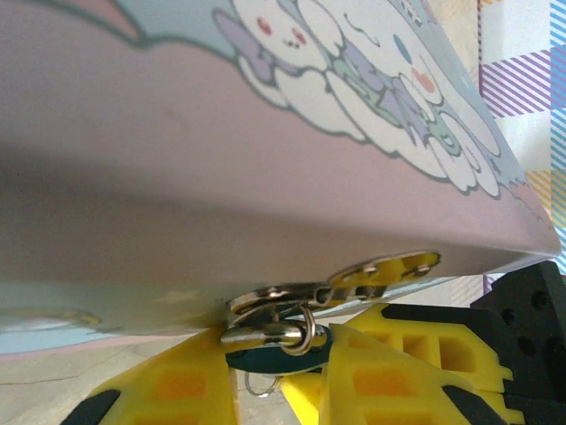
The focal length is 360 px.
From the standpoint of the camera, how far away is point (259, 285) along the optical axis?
0.215 feet

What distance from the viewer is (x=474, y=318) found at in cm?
11.6

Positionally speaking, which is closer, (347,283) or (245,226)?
(245,226)

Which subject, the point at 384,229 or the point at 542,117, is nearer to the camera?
the point at 384,229

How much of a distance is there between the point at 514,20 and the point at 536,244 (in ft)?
1.963

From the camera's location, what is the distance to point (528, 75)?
53.6cm

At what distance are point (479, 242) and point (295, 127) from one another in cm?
5.2

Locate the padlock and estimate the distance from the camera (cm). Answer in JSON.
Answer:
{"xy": [267, 356], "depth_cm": 8.5}

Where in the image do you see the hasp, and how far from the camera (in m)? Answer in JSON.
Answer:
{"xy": [380, 268], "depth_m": 0.071}

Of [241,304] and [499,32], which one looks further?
[499,32]

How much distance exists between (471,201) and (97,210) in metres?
0.076

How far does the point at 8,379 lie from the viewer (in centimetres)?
11.9

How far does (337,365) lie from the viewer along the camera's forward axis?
7.0 centimetres

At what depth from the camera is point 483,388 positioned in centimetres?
10.3

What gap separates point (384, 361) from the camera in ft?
0.237

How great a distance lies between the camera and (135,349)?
152mm

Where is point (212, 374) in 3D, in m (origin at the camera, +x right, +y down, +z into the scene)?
(-0.014, 0.031, 0.068)

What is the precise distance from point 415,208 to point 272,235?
0.029 metres

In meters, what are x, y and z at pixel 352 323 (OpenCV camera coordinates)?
(0.023, 0.037, 0.119)
